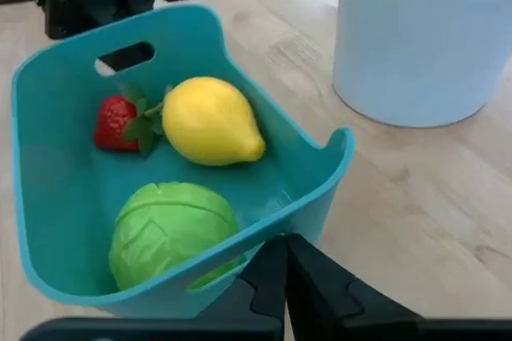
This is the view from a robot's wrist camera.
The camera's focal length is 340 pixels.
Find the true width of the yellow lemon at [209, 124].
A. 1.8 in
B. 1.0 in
A. 1.8 in
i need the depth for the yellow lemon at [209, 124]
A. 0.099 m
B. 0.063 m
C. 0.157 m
C. 0.157 m
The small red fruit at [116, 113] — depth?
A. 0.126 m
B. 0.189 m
B. 0.189 m
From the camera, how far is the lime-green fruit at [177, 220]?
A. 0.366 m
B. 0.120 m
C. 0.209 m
B. 0.120 m
